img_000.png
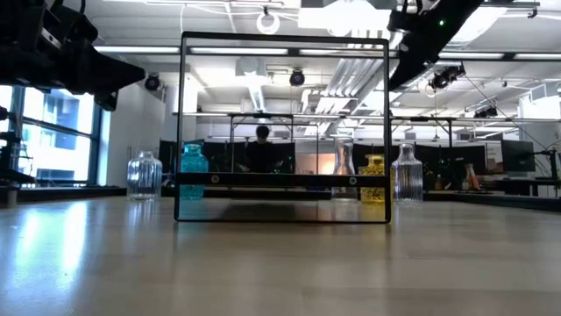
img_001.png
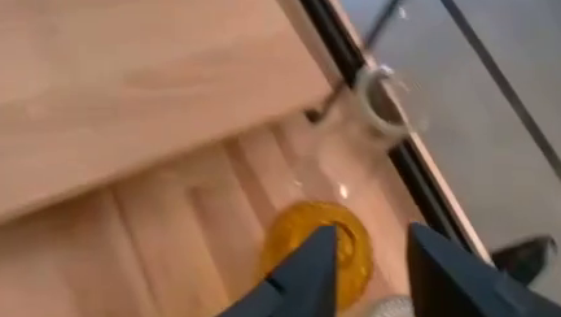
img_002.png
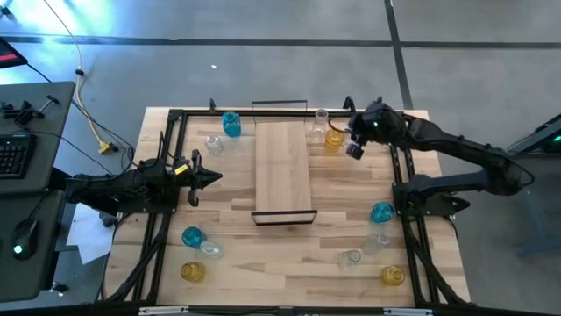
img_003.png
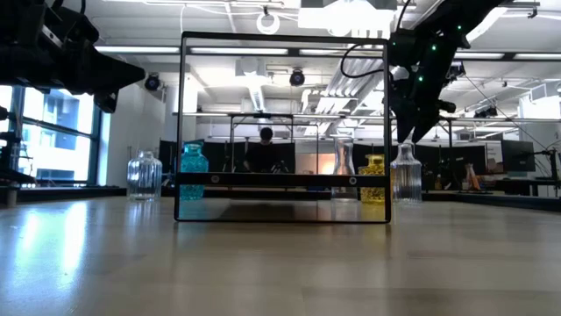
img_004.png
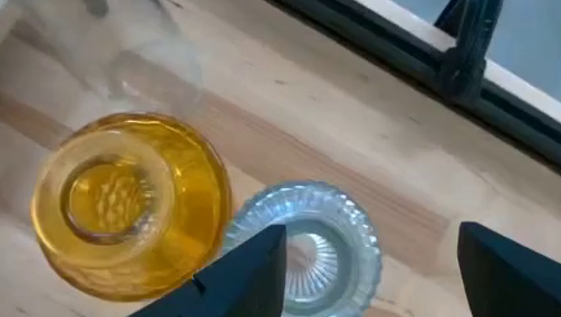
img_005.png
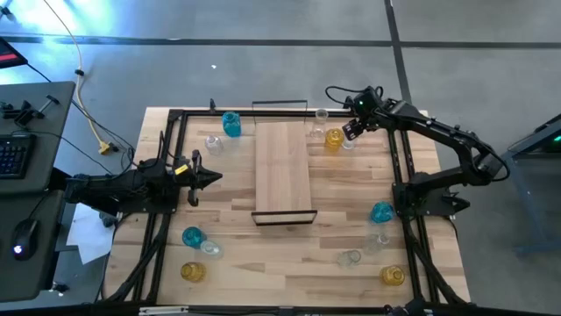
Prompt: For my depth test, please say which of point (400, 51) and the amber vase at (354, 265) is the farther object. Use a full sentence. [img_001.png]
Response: Of point (400, 51) and the amber vase at (354, 265), the one farther from the camera is point (400, 51).

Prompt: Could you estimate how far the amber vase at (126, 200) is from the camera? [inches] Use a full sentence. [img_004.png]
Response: The estimated depth of the amber vase at (126, 200) from the camera is 6 in.

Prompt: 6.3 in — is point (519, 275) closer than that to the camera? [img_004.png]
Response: Yes

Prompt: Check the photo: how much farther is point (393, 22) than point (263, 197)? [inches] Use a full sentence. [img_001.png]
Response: Behind point (263, 197), at a greater camera distance, sits point (393, 22), by 53 in.

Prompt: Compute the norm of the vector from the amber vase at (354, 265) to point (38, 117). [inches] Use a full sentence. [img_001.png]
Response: The actual distance between the amber vase at (354, 265) and point (38, 117) is close to 9 in.

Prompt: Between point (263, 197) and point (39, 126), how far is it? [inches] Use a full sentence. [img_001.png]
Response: As the crow flies, point (39, 126) to point (263, 197) is 6 in.

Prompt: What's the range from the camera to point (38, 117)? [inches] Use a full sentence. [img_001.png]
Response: The camera sees point (38, 117) at a depth of 11 in.

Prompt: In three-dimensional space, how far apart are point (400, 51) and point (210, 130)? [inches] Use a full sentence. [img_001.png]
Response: As the crow flies, point (400, 51) to point (210, 130) is 59 in.

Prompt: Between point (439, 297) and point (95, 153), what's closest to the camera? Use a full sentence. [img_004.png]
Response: Of point (439, 297) and point (95, 153), the one in front from the camera's view is point (95, 153).

